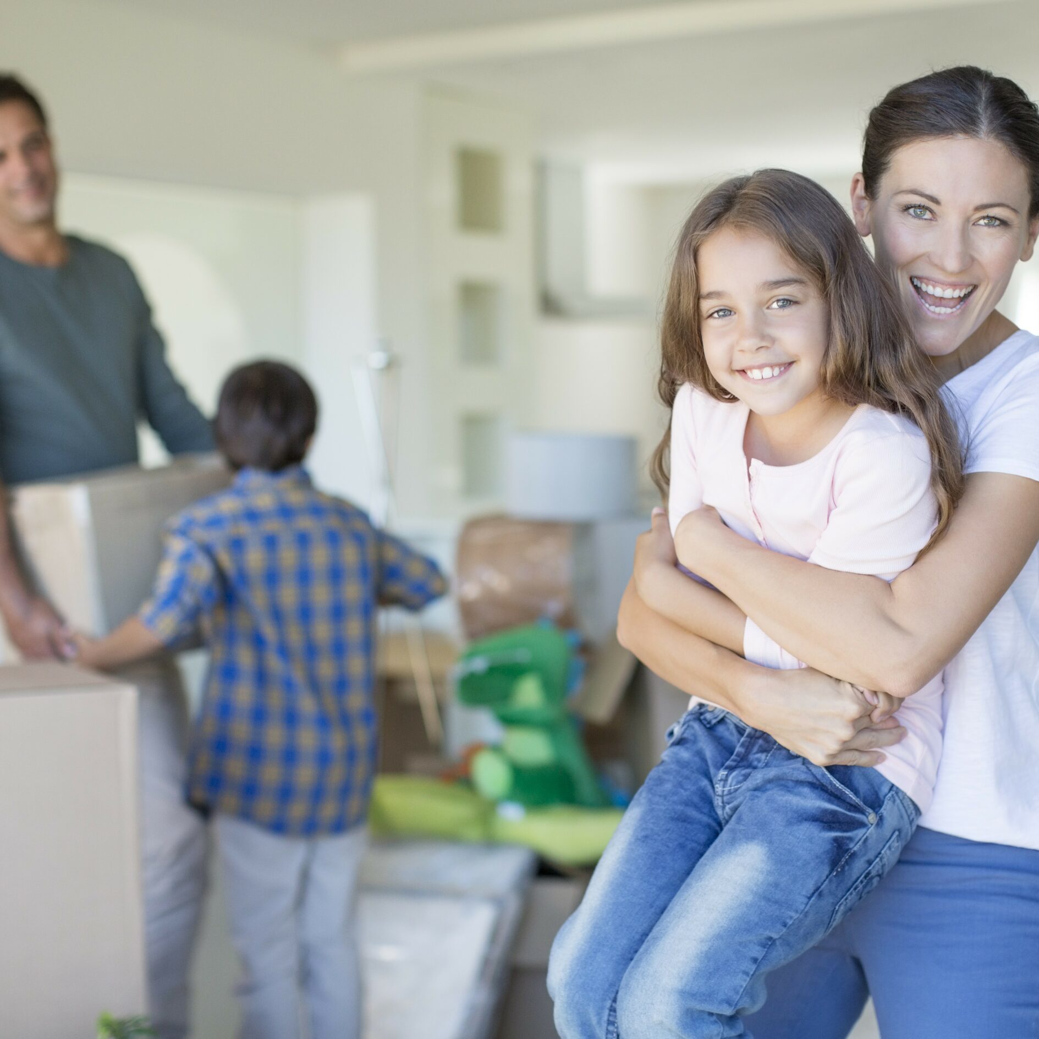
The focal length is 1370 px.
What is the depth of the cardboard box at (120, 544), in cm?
215.0
